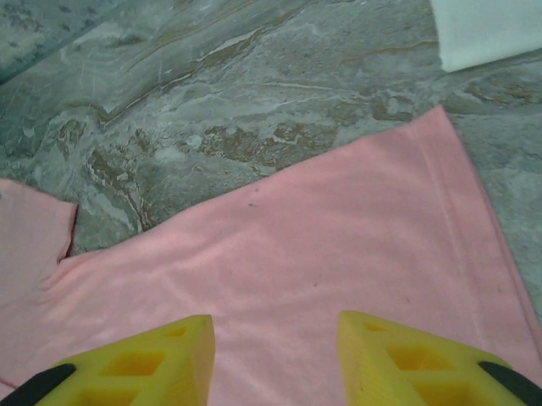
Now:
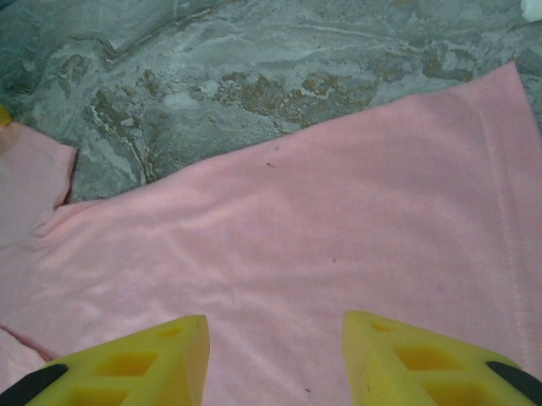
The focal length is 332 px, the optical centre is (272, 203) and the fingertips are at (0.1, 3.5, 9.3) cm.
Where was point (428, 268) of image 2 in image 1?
[396, 283]
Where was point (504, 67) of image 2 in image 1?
[435, 108]
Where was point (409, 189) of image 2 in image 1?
[372, 216]
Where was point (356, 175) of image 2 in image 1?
[327, 207]
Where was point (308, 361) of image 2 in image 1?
[301, 381]
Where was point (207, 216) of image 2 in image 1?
[201, 255]
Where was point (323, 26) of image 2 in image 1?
[287, 83]
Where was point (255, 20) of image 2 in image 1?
[229, 81]
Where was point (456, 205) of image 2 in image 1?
[411, 226]
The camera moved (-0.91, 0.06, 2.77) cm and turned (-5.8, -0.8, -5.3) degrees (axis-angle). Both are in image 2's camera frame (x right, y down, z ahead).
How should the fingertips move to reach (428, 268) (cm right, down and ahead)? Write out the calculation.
In image 1: (396, 283)
Lens distortion: small
Corrected for the turn = (396, 283) rotated by (5.8, 0.8, 5.3) degrees = (392, 260)
Disparity in x = 392 - 428 = -36 px
Pixels from centre = 392 - 272 = 120 px
Depth = (focal length * move right - pixels from centre * move ahead) / disparity = (332 * (-0.91) - 120 * 2.77) / (-36) = (-302.12 - 332.4) / (-36) = -634.52 / (-36) = 17.6 cm
Right of the camera = (x - centre x) * depth / focal length = (428 - 272) * 17.6 / 332 = 8.3 cm
Down from the camera = (y - centre y) * depth / focal length = (268 - 203) * 17.6 / 332 = 3.4 cm
Offset = (right, down, depth) - fingertips = (8.3, 3.4, 17.6) - (0.1, 3.5, 9.3) = (8.2, -0.1, 8.3) cm
If I closed now, would that point be between the fingertips? no
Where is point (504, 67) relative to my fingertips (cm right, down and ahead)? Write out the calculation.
In image 1: (435, 108)
Lens distortion: small
Corrected for the turn = (435, 108) rotated by (5.8, 0.8, 5.3) degrees = (456, 86)
Disparity in x = 456 - 504 = -48 px
Pixels from centre = 456 - 272 = 184 px
Depth = (focal length * move right - pixels from centre * move ahead) / disparity = (332 * (-0.91) - 184 * 2.77) / (-48) = (-302.12 - 509.68) / (-48) = -811.8 / (-48) = 16.9 cm
Right of the camera ~ 12.0 cm
Down from the camera ~ -7.0 cm
Offset = (right, down, depth) - fingertips = (12.0, -7.0, 16.9) - (0.1, 3.5, 9.3) = (11.9, -10.5, 7.6) cm
If I closed now, would that point be between the fingertips? no
